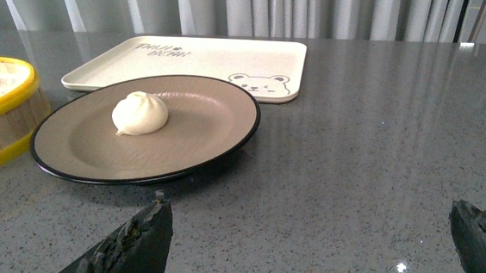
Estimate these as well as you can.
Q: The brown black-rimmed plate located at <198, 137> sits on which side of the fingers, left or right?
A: left
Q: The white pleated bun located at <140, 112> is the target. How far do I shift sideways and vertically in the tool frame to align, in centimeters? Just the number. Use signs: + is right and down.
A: -15.4, 9.4
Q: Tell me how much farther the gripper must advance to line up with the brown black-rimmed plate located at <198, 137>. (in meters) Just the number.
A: 0.245
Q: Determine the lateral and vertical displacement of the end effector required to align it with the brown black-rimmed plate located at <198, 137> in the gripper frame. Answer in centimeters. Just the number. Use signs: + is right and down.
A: -9.3, 12.2
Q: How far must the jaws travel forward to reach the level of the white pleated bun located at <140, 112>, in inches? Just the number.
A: 9.8
